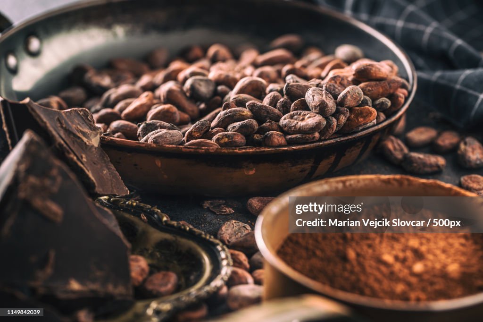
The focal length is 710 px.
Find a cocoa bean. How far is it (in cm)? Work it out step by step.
Location: (302, 122)
Endpoints: (279, 123), (325, 122)
Span in pixels = √((325 - 279)² + (123 - 122)²) = 46 px
Physical span ≈ 2.1 cm
Distance = focal length · physical span / span in pixels = 710 · 2.1 / 46 = 32.4 cm
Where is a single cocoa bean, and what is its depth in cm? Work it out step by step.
Location: (423, 163)
Endpoints: (401, 162), (445, 164)
Span in pixels = √((445 - 401)² + (164 - 162)²) = 44 px
Physical span ≈ 2.3 cm
Distance = focal length · physical span / span in pixels = 710 · 2.3 / 44 = 37.1 cm
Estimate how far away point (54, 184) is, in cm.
25.0
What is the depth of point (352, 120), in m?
0.33
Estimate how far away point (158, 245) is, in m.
0.30
